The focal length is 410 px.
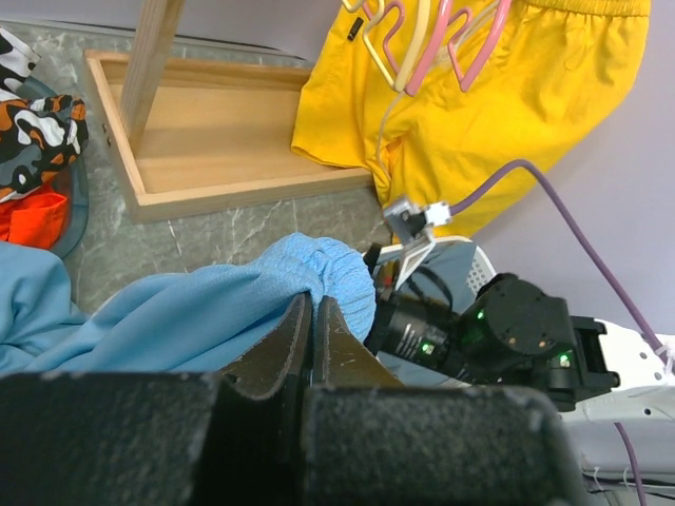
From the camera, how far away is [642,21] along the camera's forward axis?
47.9 cm

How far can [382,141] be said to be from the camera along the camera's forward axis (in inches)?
27.96

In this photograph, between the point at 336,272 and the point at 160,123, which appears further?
the point at 160,123

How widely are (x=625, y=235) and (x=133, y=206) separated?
0.798 metres

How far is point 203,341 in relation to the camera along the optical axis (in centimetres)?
15.9

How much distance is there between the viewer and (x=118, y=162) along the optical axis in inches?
20.64

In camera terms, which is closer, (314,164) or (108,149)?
(108,149)

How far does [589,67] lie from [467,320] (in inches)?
16.69

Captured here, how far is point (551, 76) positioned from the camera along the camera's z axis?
55.3 centimetres

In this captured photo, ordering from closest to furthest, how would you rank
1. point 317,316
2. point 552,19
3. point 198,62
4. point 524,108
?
point 317,316, point 552,19, point 524,108, point 198,62

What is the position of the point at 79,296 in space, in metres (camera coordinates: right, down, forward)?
(-0.295, 0.047, 0.471)

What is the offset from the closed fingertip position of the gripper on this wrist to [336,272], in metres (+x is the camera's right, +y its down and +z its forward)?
(0.006, -0.011, 0.007)

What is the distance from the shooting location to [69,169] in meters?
0.439

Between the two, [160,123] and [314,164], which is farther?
[314,164]

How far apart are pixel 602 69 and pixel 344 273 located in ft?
1.794

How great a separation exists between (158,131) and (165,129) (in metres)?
0.011

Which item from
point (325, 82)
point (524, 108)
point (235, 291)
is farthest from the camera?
point (325, 82)

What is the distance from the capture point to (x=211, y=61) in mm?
655

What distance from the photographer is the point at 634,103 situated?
675mm

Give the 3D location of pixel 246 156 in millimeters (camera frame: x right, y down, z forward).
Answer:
(-147, -162, 675)

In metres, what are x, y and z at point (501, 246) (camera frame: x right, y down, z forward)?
(0.362, -0.021, 0.902)

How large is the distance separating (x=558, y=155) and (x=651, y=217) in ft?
0.833

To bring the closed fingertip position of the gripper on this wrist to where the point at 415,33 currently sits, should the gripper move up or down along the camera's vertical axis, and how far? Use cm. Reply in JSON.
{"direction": "up", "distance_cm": 17.9}

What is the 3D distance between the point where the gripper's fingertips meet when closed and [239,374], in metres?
0.073

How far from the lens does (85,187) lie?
1.476 feet

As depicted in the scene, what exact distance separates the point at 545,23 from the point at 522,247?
0.456 metres

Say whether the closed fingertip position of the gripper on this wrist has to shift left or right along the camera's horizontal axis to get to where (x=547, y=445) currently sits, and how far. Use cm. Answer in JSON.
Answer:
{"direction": "right", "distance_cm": 2.2}
